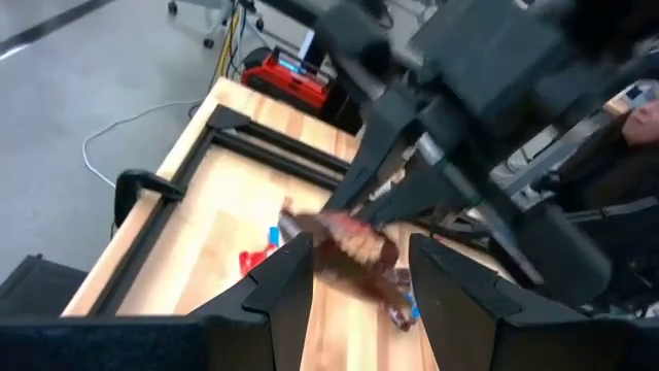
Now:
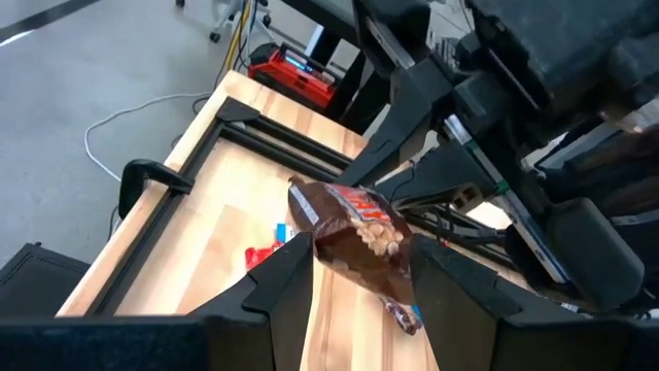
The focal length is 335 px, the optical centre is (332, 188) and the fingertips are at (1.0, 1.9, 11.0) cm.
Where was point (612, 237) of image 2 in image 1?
[577, 241]
